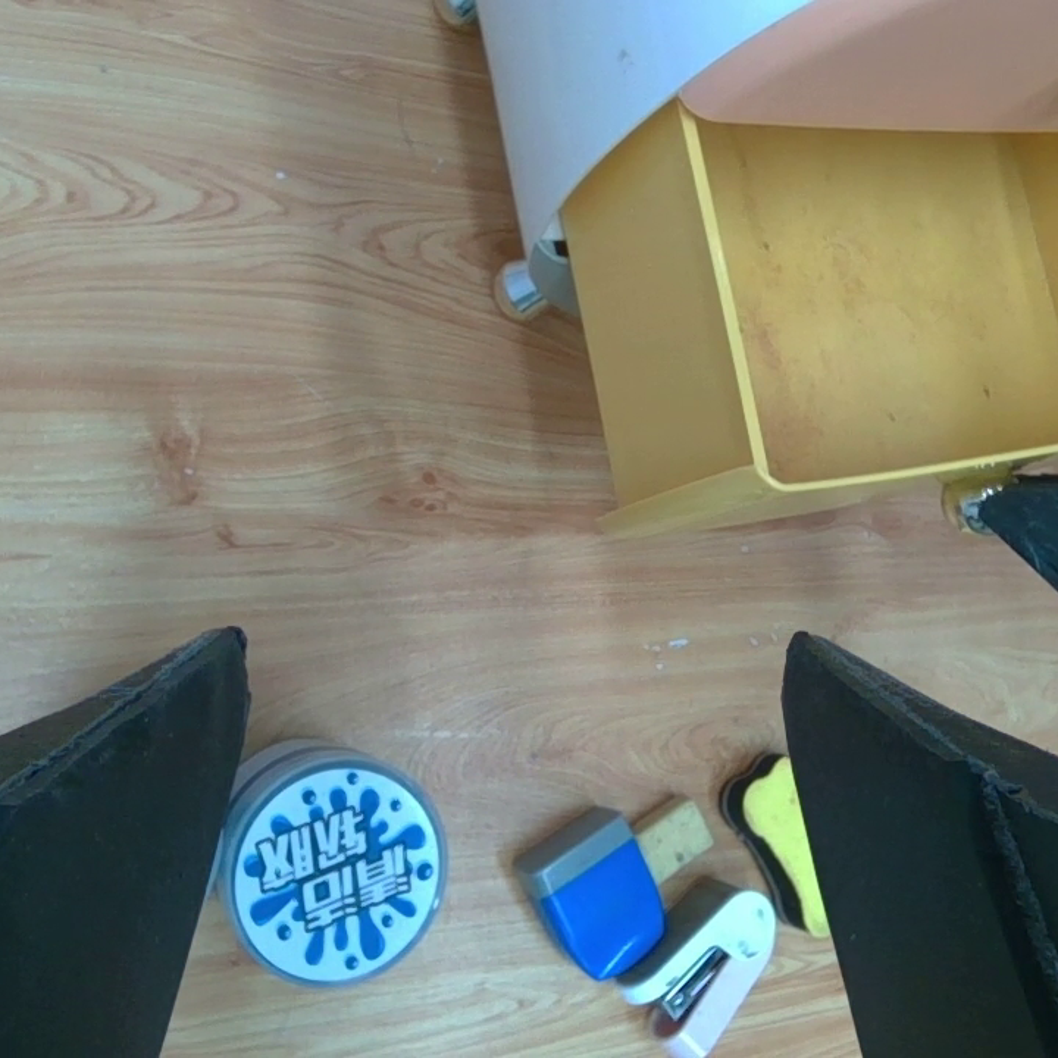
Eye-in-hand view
Input: How wide does the hand have to open to take the blue eraser located at (587, 879)? Answer in a sentence.
Output: For the blue eraser located at (587, 879), the width is 44 mm.
Input: Which is the more faraway one, the blue eraser located at (587, 879) or the round blue-and-white tin located at (332, 850)? Answer in a sentence.
Output: In this photo, of the blue eraser located at (587, 879) and the round blue-and-white tin located at (332, 850), the more distant one is the blue eraser.
